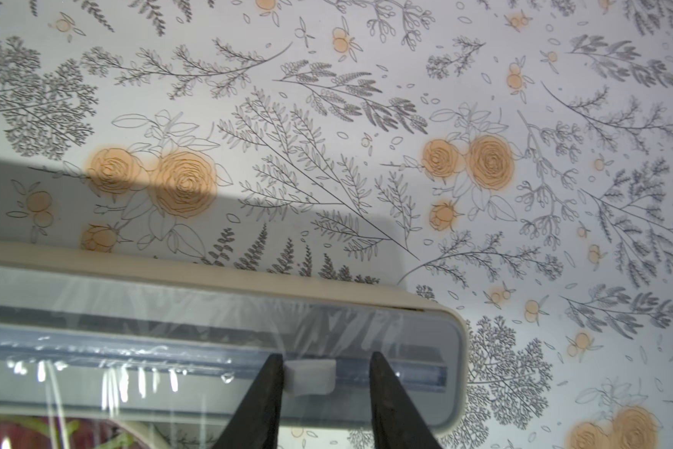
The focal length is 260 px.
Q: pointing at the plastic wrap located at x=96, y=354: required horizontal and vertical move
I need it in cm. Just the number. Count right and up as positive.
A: (-8.5, +0.4)
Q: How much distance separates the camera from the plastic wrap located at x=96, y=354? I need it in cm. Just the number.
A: 9.5
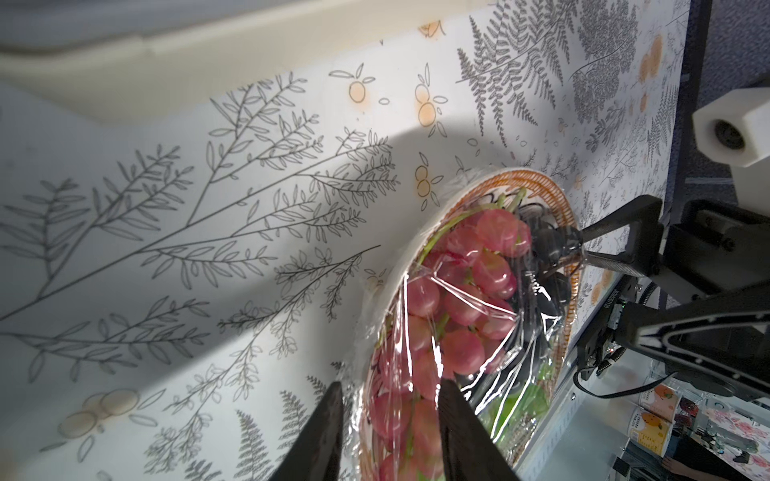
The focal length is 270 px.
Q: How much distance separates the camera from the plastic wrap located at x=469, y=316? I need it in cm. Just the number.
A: 12.8
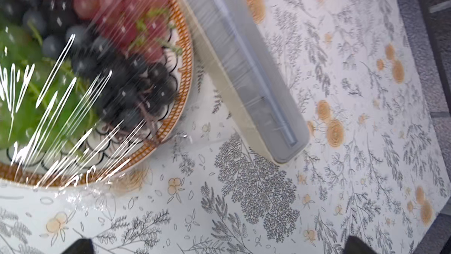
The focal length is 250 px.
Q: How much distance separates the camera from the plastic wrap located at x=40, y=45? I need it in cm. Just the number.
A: 19.4
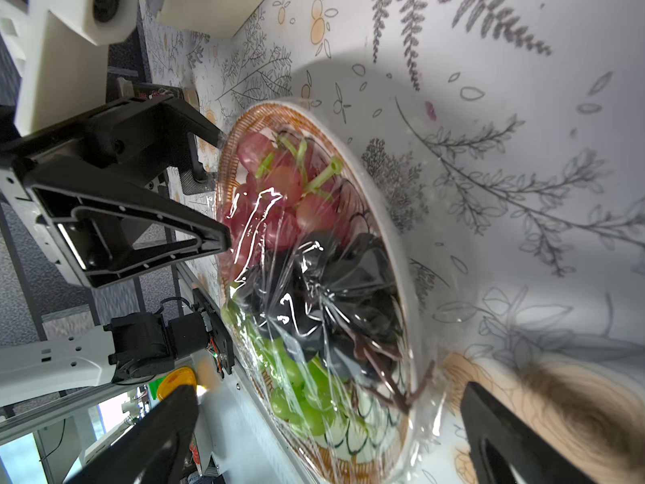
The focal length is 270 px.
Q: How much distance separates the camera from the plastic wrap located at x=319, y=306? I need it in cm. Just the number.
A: 11.7
